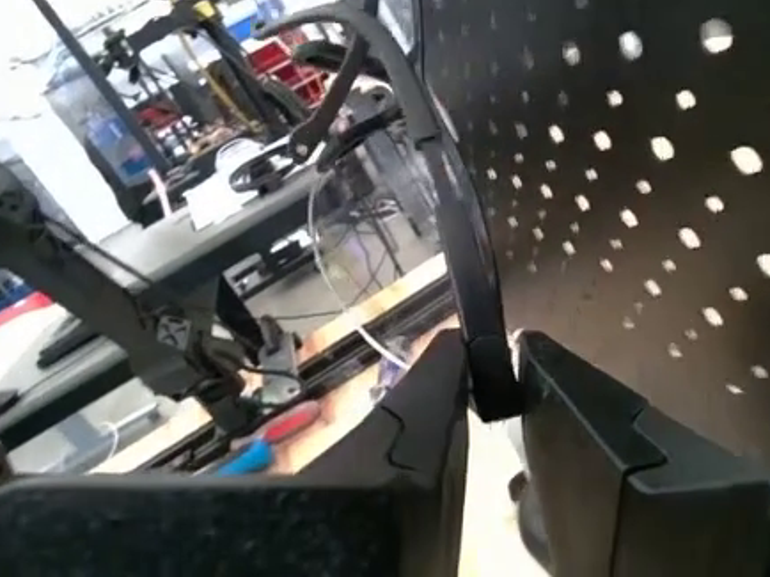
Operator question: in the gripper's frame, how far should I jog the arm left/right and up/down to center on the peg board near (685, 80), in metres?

right 0.040 m, then up 0.049 m

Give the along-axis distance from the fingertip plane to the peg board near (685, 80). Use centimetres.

2.8 cm

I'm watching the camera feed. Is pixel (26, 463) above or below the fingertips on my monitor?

below

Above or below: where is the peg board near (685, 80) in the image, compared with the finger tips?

above

